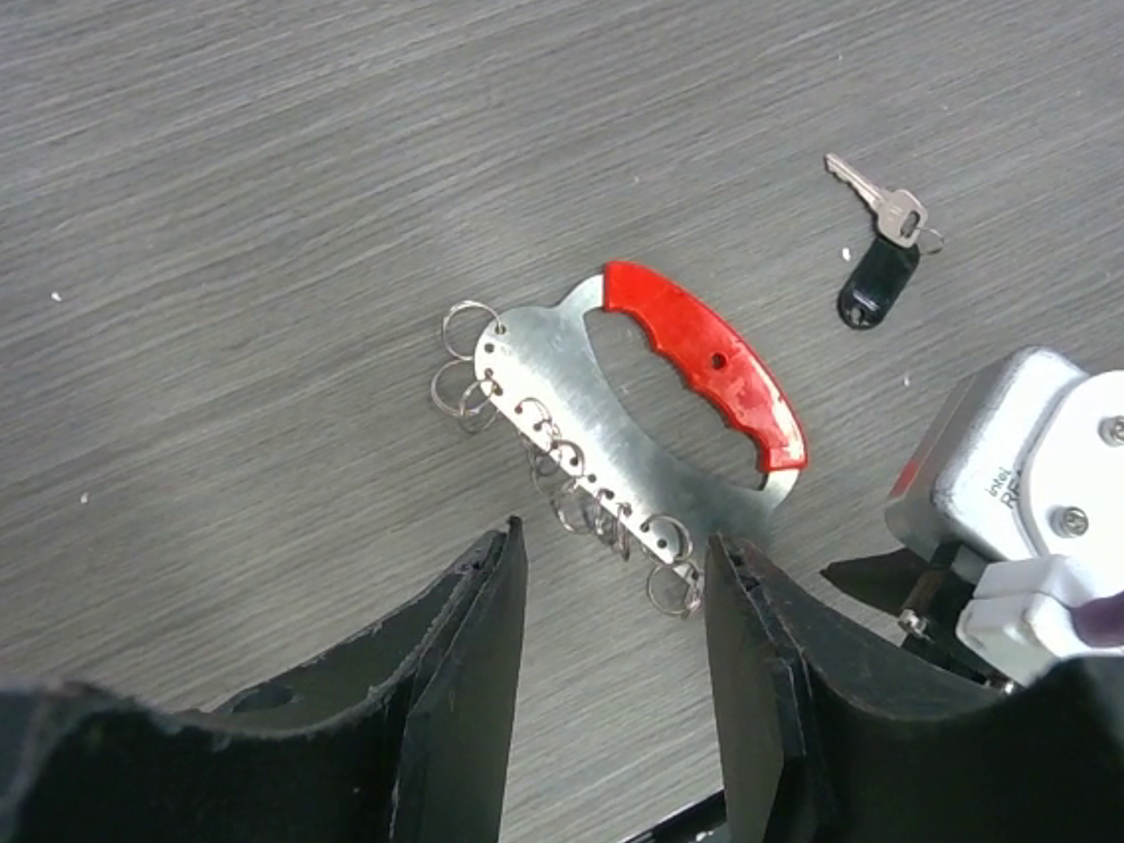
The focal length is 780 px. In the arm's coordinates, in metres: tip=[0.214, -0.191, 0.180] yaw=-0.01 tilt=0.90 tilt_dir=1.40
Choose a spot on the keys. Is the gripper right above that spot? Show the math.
Keys: pixel (879, 254)
Spot straight below the gripper: (539, 501)
Error right in the image: about 0.146 m
Error up in the image: about 0.105 m
Image right, in the arm's axes = (cos(yaw), sin(yaw)) = (cos(-0.01), sin(-0.01)) = (1.000, -0.010)
Image up, in the arm's axes = (-sin(yaw), cos(yaw)) = (0.010, 1.000)
Move = error right * image right + error up * image up = 0.146 * (1.000, -0.010) + 0.105 * (0.010, 1.000) = (0.147, 0.104) m
New position = tip + move = (0.214, -0.191) + (0.147, 0.104) = (0.361, -0.087) m
Distance to move = sqrt(0.147^2 + 0.104^2) = 0.180 m
Lined up (within 0.02 m)? 0.180 >= 0.02, so no
